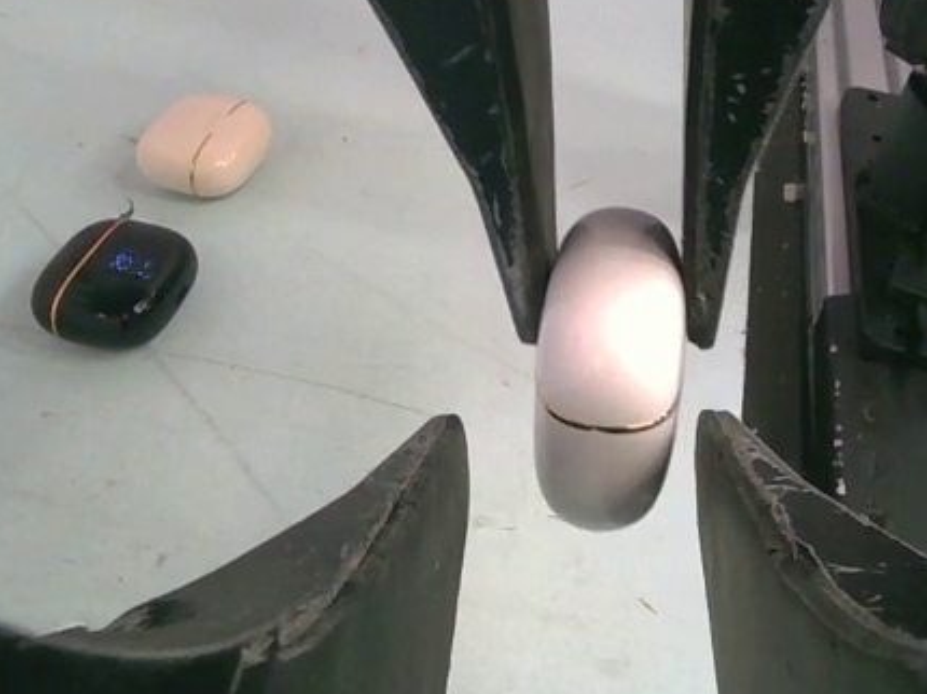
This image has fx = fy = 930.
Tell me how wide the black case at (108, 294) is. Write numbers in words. four centimetres
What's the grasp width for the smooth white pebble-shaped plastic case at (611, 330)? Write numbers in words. two centimetres
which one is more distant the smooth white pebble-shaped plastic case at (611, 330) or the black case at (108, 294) the black case
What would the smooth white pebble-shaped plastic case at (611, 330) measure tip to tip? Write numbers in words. five centimetres
